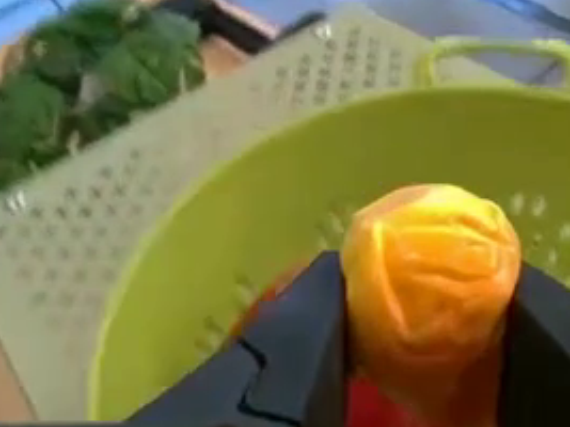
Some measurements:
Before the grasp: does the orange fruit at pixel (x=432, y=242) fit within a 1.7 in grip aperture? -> yes
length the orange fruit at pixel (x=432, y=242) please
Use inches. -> 1.2 in
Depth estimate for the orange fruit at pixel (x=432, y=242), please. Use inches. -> 3.5 in
